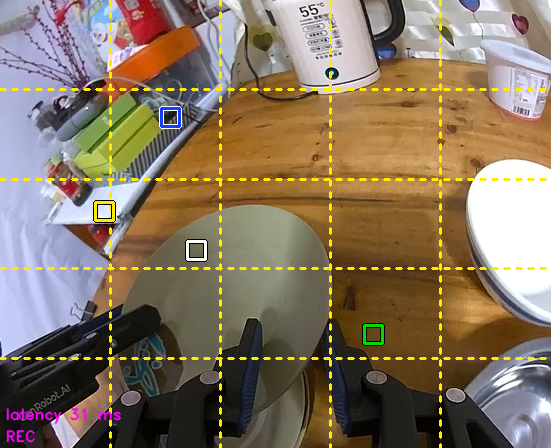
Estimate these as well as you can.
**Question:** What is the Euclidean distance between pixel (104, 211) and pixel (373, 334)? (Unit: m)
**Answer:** 0.528 metres.

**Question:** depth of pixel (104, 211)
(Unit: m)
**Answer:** 0.462 metres.

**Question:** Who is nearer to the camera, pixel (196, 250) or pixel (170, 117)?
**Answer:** Pixel (196, 250).

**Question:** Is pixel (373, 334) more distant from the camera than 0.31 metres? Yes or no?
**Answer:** No.

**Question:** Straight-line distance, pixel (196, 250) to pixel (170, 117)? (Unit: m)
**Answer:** 0.485 metres.

